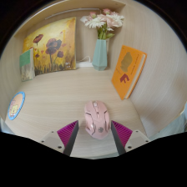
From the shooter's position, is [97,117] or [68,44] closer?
[97,117]

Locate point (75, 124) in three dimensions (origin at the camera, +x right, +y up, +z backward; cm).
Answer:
(-3.7, -6.3, -13.7)

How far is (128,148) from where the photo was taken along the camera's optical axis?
0.060 metres

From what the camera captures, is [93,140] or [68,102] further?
[68,102]

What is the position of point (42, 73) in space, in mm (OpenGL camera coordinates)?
(-375, 141, -420)

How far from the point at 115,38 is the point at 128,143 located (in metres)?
0.470

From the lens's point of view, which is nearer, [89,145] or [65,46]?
[89,145]

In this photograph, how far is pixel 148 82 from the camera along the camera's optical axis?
0.566 feet

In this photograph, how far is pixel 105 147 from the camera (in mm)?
146

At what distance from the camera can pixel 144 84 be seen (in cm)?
18.8

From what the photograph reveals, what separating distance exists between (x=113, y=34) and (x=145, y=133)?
48.6cm

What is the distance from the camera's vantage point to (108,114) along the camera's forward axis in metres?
0.185

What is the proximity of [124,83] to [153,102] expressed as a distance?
12.4cm

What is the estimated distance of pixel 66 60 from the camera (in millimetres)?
403

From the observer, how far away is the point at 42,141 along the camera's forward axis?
0.202ft

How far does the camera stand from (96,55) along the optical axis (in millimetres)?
383

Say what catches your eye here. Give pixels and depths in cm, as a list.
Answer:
- table [58, 100]: 25.8 cm

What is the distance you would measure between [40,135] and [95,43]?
59.6 centimetres
